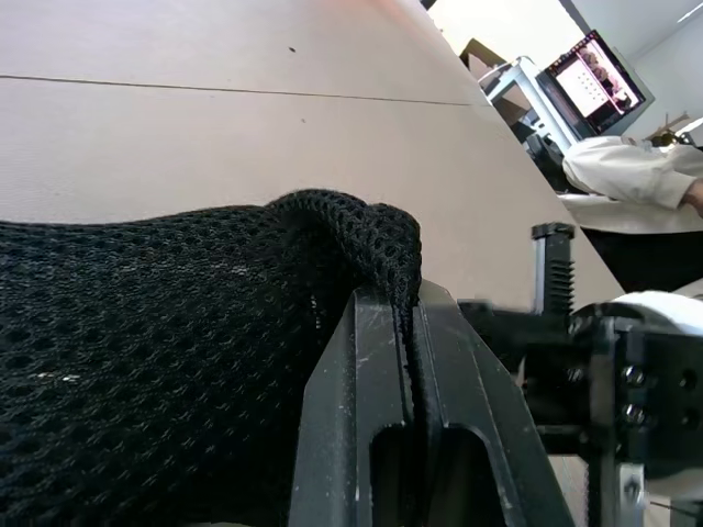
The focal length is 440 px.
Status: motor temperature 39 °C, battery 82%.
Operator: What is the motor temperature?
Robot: The motor temperature is 39 °C.
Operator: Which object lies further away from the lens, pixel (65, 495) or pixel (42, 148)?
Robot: pixel (42, 148)
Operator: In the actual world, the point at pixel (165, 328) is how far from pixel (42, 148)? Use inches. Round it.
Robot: 4
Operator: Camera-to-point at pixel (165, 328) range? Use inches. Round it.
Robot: 3
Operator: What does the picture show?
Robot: A dark gripper pinches a piece of black mesh fabric over a pale tabletop, with a person in a light top and a lit screen in the background.
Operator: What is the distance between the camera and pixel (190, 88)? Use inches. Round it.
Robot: 8
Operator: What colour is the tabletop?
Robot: Pale beige
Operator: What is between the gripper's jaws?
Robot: The black mesh fabric
